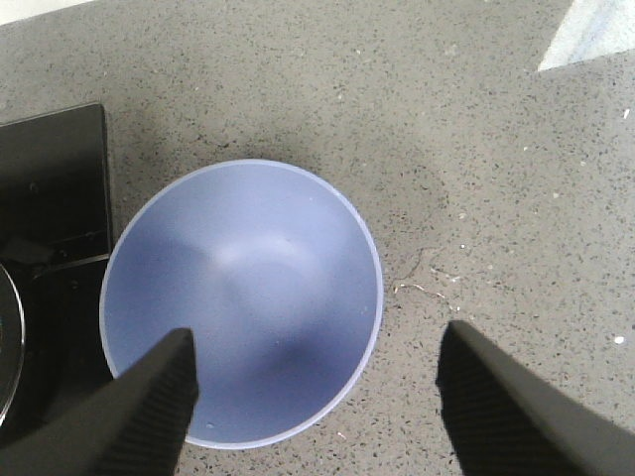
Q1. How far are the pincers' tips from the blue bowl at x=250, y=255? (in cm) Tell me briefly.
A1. Close to 21.6 centimeters.

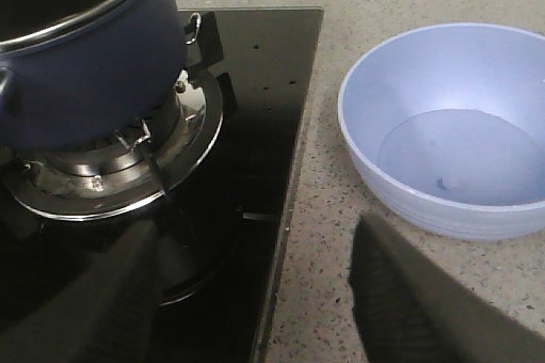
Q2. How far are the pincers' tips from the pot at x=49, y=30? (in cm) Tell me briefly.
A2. Close to 20.3 centimeters.

